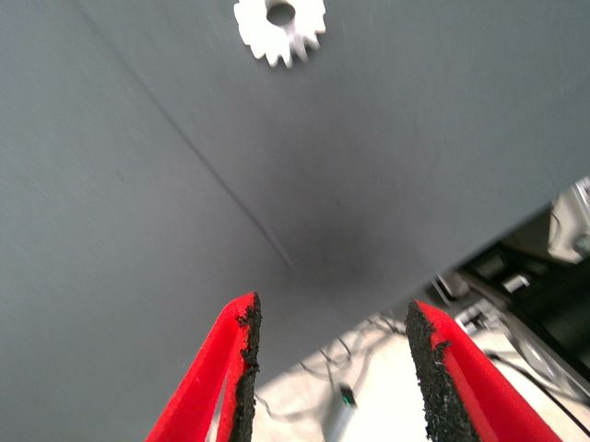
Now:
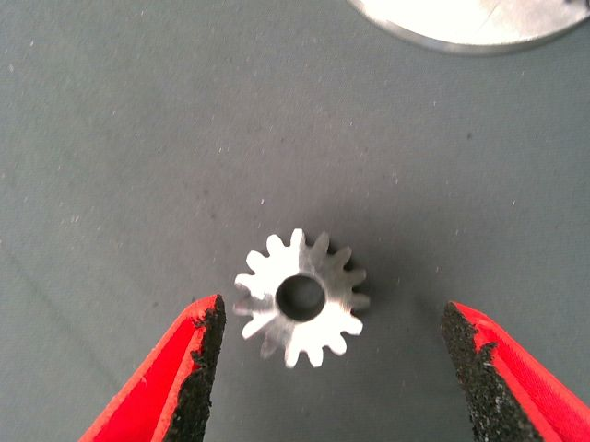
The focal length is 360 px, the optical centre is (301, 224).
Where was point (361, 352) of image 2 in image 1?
[303, 68]
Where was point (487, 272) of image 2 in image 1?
[394, 22]
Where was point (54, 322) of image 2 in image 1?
[76, 16]
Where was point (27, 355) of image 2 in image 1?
[57, 41]
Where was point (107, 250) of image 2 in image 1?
out of view
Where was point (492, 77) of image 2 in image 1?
out of view
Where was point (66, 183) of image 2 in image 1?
out of view
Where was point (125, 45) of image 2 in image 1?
out of view
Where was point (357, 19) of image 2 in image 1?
out of view
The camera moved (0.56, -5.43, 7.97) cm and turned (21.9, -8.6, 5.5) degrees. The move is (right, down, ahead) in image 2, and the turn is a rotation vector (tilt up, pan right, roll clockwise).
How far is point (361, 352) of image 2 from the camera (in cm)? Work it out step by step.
In image 1: (303, 68)
Lens distortion: small
Without the rotation = (303, 68) rotated by (-21.9, 8.6, -5.5) degrees = (348, 212)
Shift in y = 212 - 352 = -140 px
Pixels from centre = 212 - 224 = -12 px
Depth = (focal length * move down - pixels from centre * move ahead) / shift = (360 * (-5.43) - (-12) * 7.97) / (-140) = (-1954.8 - (-95.64)) / (-140) = -1859.16 / (-140) = 13.3 cm
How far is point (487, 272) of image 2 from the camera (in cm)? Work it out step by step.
In image 1: (394, 22)
Lens distortion: small
Without the rotation = (394, 22) rotated by (-21.9, 8.6, -5.5) degrees = (426, 163)
Shift in y = 163 - 272 = -109 px
Pixels from centre = 163 - 224 = -61 px
Depth = (focal length * move down - pixels from centre * move ahead) / shift = (360 * (-5.43) - (-61) * 7.97) / (-109) = (-1954.8 - (-486.17)) / (-109) = -1468.63 / (-109) = 13.5 cm
